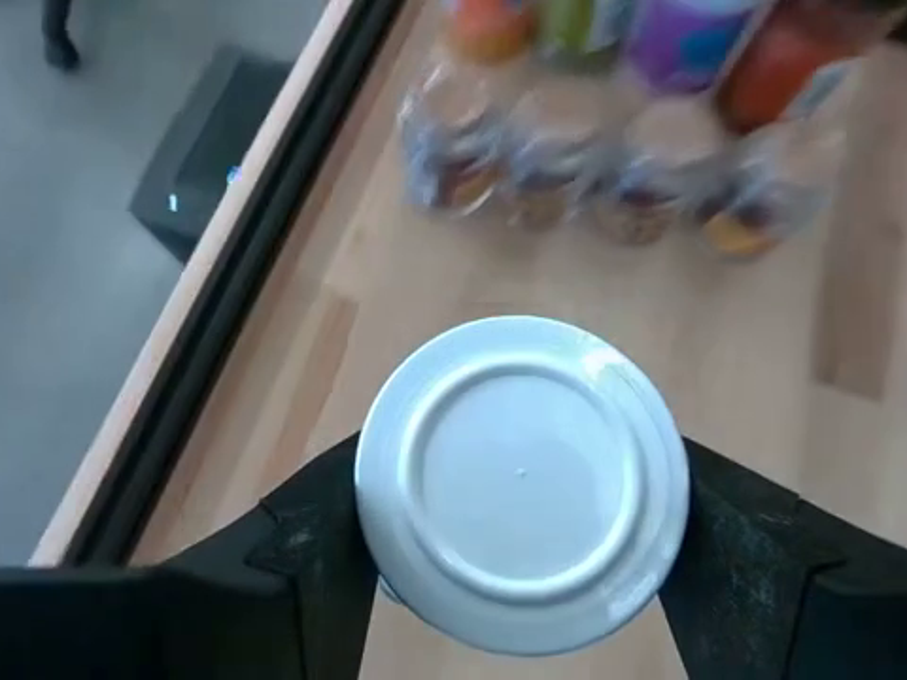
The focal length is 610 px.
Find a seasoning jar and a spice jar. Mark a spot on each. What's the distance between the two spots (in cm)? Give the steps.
Seasoning jar: pixel (450, 119), depth ≈ 22.8 cm
Spice jar: pixel (552, 138), depth ≈ 22.4 cm
Offset in the image plane ≈ 3.8 cm
Depth offset = 22.8 − 22.4 = 0.4 cm
Total distance = √(offset in the image plane² + depth offset²) = √(3.8² + 0.4²) = 3.8 cm
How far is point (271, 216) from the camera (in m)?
0.316
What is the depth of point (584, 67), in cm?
28.2
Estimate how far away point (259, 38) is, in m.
1.311
